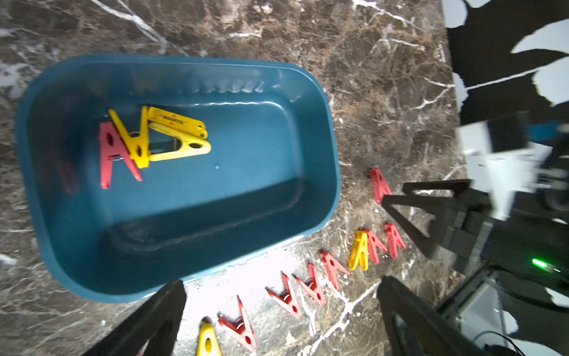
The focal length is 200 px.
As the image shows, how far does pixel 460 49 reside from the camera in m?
0.485

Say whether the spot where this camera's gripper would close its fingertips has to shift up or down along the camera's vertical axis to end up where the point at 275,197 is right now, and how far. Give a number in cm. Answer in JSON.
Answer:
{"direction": "up", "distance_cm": 2.1}

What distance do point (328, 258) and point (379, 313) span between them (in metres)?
0.161

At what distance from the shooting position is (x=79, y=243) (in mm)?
160

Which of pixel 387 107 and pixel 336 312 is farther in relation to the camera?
pixel 387 107

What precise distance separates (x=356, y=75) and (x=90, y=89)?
0.340m

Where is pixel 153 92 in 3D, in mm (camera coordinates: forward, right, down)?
(192, -121, -72)

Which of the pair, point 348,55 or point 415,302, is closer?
point 415,302

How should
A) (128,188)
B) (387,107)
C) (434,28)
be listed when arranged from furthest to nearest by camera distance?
(434,28)
(387,107)
(128,188)

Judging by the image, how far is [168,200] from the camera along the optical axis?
0.685ft

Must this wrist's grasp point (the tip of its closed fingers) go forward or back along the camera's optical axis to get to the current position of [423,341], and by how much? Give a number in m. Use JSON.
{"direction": "back", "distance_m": 0.028}

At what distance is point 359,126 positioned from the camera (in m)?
0.333

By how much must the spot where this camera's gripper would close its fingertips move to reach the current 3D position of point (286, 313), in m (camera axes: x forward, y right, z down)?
(0.172, 0.009, 0.125)

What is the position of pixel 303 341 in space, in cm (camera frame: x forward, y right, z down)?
(27.6, 3.3, 21.9)

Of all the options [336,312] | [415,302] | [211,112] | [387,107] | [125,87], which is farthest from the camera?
[387,107]

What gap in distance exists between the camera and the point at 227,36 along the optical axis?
243 millimetres

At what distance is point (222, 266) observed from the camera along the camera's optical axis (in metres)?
0.166

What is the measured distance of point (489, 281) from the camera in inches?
19.75

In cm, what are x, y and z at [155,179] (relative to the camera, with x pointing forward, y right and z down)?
(20.5, -12.7, 0.7)

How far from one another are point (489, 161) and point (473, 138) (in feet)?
0.081

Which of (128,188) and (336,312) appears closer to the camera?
(128,188)

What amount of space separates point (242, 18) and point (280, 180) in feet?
0.646

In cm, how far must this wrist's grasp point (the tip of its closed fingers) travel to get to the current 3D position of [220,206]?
15.2

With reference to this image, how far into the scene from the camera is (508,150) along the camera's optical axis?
0.597 feet

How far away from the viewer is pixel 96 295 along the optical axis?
0.442 ft

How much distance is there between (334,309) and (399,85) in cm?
38.6

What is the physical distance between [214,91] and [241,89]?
0.029m
